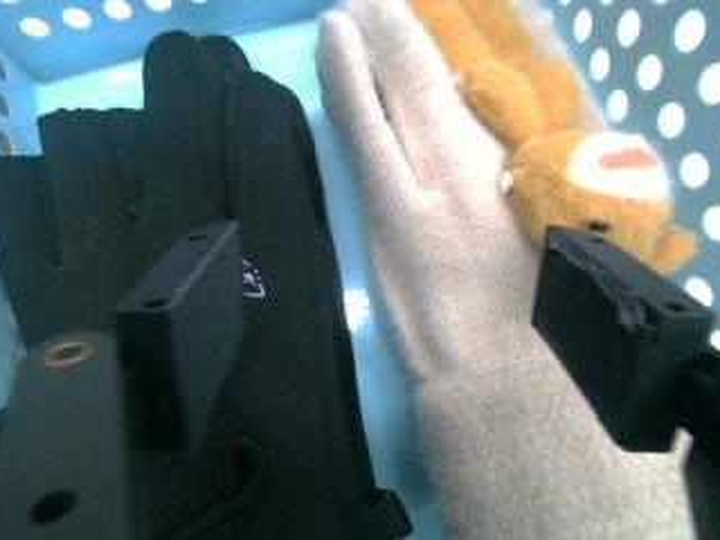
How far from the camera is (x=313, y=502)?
12.4 centimetres

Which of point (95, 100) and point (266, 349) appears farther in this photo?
point (95, 100)

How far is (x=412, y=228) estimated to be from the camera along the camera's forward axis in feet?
0.434

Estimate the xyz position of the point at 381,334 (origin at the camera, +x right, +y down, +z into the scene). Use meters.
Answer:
(0.007, 0.021, 0.158)

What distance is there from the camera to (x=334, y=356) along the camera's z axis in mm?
138

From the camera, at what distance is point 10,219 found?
0.461ft

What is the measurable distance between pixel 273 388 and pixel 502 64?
0.112m

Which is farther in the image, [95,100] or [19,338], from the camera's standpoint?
[95,100]

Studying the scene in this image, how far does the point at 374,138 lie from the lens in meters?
0.141

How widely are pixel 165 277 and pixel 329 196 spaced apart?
9.9 cm

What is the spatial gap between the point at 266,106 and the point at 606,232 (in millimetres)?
105

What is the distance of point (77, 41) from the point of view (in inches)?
7.17

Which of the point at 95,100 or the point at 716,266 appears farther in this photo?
the point at 95,100

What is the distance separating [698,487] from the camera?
0.218 feet

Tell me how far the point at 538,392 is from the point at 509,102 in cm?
7.7

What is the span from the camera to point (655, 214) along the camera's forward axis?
111 mm

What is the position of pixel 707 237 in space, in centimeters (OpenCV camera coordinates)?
(9.0, -0.8, 12.5)

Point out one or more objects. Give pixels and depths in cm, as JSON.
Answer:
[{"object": "beige glove", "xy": [446, 293], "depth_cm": 12.9}, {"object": "stuffed toy", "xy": [559, 145], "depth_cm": 12.0}, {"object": "black glove", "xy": [163, 203], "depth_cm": 13.6}]
